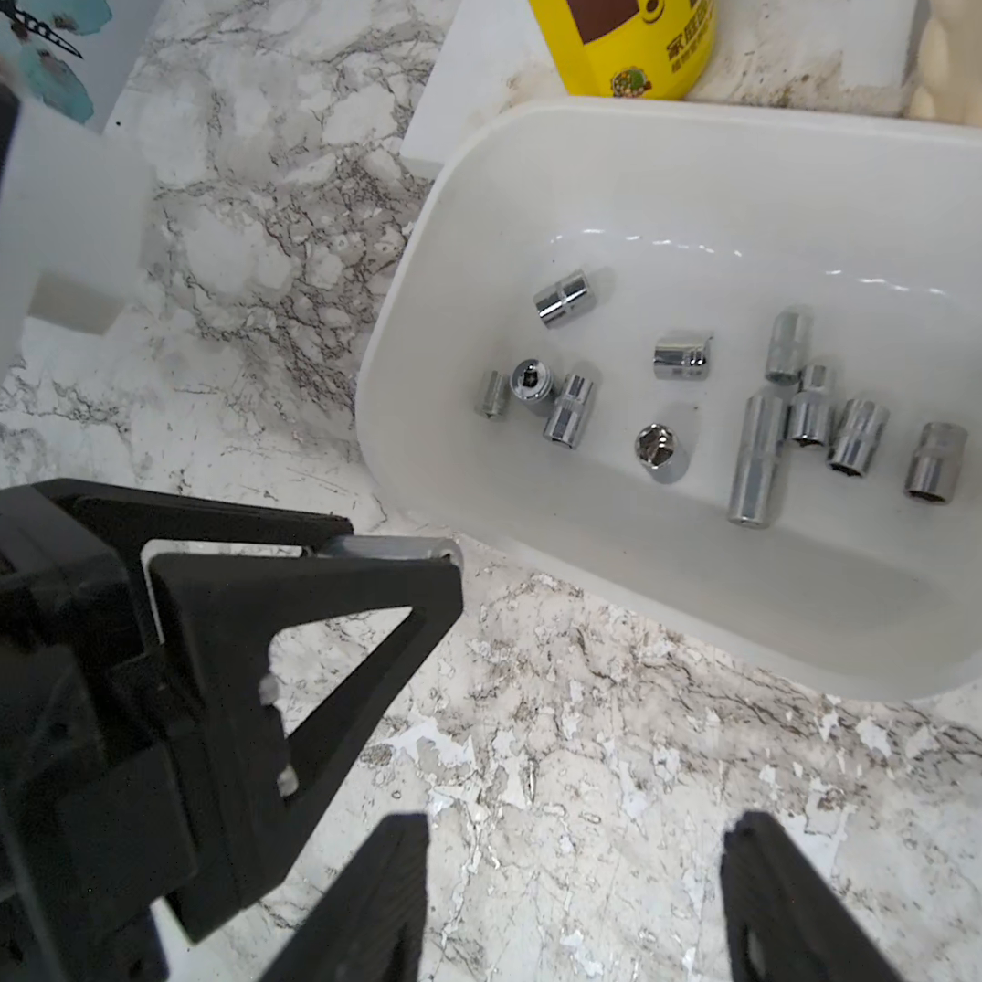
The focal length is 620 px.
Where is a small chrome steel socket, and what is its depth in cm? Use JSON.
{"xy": [934, 465], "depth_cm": 21.6}
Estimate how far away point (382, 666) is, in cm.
15.2
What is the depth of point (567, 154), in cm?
25.4
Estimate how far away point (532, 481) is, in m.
0.287
